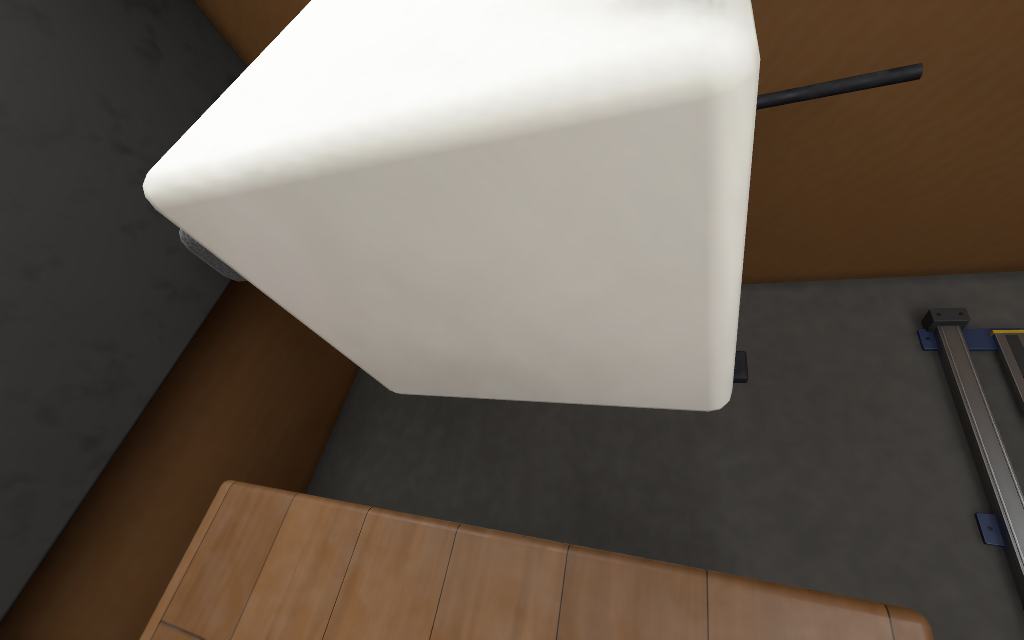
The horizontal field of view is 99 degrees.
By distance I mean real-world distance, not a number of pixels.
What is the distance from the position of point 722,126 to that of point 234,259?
1.405ft

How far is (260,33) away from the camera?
3.341ft

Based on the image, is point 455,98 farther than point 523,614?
No

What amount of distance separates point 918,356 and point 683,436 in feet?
1.998

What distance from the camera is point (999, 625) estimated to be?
81.7cm

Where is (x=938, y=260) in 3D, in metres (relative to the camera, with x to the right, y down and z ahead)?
(1.127, -0.157, 1.160)

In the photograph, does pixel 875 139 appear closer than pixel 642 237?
No

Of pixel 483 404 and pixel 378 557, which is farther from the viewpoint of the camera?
pixel 483 404

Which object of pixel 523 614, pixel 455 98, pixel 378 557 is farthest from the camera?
pixel 378 557

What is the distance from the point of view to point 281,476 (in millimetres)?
1443

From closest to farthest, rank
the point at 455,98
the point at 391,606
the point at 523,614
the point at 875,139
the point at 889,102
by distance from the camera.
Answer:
the point at 455,98 → the point at 523,614 → the point at 391,606 → the point at 889,102 → the point at 875,139

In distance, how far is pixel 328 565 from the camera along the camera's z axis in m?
0.570

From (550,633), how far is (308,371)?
4.417ft

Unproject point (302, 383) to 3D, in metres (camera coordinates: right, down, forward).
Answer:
(-0.728, 0.221, 1.526)

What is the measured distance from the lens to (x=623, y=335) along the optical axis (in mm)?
396

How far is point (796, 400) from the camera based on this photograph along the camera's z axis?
1150 mm

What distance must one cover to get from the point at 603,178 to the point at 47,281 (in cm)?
98.2

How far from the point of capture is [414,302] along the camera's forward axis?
42.3 centimetres

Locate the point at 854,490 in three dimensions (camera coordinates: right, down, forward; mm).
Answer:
(783, 390, 1003)

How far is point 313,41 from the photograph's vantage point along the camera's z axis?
421 millimetres

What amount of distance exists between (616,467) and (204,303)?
3.609ft

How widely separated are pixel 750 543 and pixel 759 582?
0.732 metres

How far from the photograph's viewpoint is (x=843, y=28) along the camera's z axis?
0.784 meters
